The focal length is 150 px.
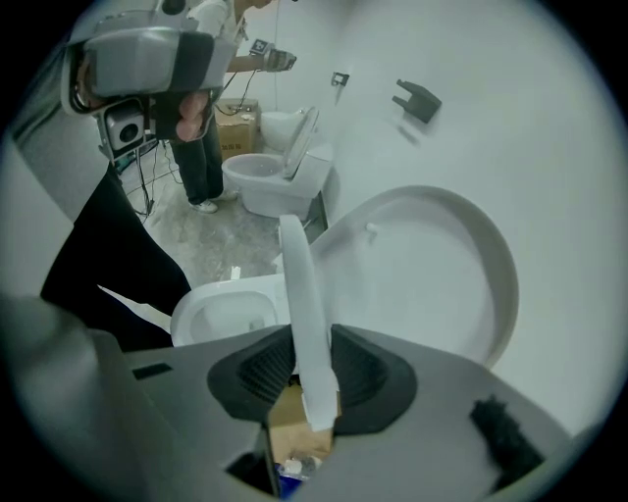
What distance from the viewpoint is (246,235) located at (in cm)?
103.9

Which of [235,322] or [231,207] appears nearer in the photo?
[235,322]

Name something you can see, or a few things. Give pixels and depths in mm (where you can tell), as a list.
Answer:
- lid (442, 266): 163 mm
- toilet seat (299, 315)
- bowl (211, 295): 481 mm

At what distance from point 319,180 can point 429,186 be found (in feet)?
2.716

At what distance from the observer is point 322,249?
0.392 meters

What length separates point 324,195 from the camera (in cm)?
128.5

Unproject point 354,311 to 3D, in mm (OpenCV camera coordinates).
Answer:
(86, 134, 308)

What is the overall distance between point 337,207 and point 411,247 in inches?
34.83

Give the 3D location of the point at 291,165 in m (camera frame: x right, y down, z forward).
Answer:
(-0.142, -0.509, 0.797)

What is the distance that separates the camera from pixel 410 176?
440mm

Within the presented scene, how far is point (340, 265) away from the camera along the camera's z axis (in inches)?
14.28

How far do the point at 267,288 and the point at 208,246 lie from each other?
2.371ft

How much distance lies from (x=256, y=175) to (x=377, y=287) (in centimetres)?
104.0

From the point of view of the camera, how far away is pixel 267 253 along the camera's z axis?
1.023 metres

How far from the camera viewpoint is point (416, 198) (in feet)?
0.600

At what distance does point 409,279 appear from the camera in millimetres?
207

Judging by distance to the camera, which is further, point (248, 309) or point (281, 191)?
point (281, 191)

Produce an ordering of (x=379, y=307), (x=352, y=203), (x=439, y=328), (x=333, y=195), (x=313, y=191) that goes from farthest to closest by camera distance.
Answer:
(x=333, y=195) → (x=313, y=191) → (x=352, y=203) → (x=379, y=307) → (x=439, y=328)
